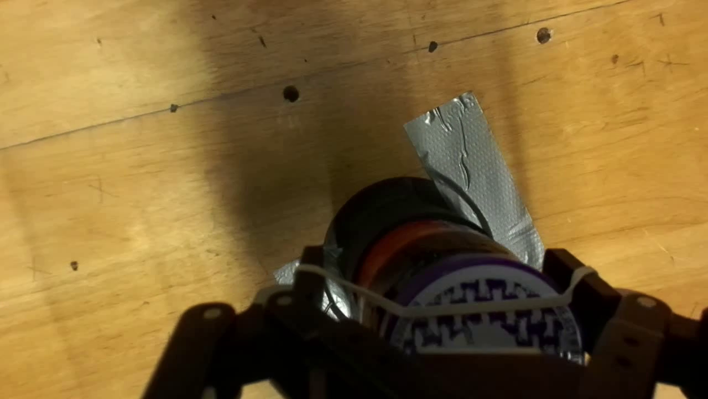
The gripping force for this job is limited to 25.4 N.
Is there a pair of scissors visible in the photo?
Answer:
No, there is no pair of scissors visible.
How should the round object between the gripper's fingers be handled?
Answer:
Grip its sides gently and evenly.
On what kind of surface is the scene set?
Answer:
A worn wooden surface with small holes.
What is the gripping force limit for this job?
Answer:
The gripping force limit is 25.4 N.
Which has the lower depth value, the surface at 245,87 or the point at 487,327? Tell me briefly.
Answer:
It's the point at 487,327.
